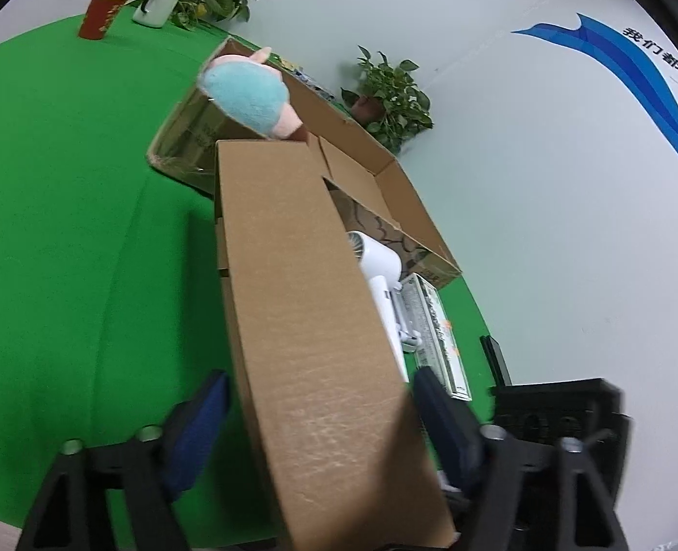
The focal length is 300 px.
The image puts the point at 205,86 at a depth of 0.20 meters.
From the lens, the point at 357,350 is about 0.11 meters away.
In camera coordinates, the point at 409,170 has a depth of 1.17 meters.
